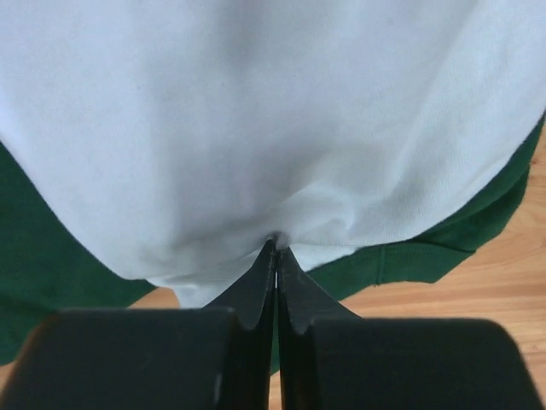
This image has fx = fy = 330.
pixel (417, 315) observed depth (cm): 19.7
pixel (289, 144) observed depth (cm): 12.1
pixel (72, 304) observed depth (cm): 16.4
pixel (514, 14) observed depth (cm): 10.3
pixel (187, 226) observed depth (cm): 13.1
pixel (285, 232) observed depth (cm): 13.9
